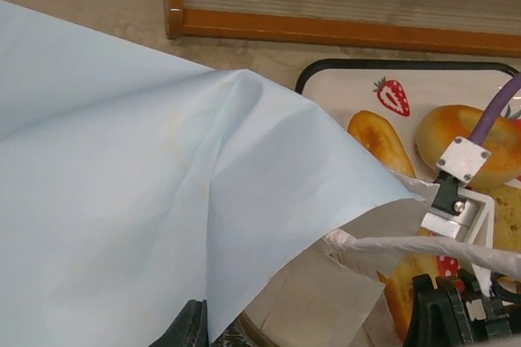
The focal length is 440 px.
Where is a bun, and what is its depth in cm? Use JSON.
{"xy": [368, 127], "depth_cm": 35.3}
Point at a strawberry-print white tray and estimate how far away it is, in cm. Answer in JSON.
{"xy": [399, 89], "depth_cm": 41.9}
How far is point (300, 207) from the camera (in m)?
0.14
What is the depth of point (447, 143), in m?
0.36
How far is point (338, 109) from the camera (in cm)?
39.7
